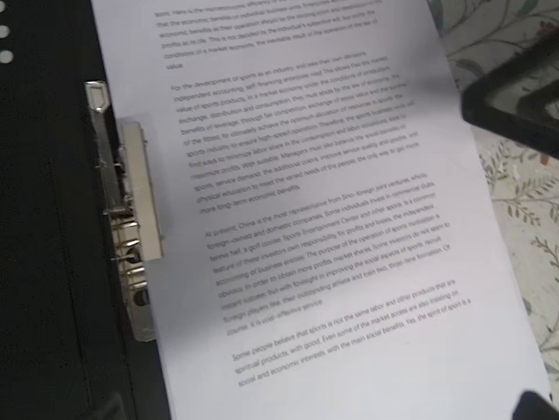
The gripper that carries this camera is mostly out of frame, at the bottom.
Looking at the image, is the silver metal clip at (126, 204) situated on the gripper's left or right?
Left.
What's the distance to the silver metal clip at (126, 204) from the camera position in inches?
8.3 inches.
